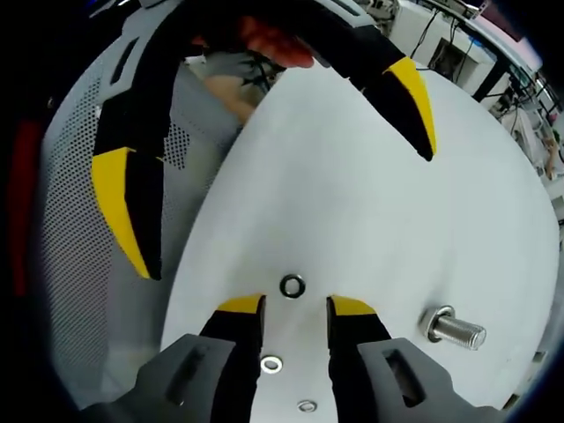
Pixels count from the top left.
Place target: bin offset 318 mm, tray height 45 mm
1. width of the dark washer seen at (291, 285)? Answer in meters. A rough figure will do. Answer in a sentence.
The dark washer seen at (291, 285) has a width of 0.02 m.
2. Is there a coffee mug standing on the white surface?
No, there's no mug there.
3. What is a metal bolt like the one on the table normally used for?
It is used to fasten parts together.
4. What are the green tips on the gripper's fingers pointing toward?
The tips are yellow and black, not green.
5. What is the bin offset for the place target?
The bin offset is 318 mm.
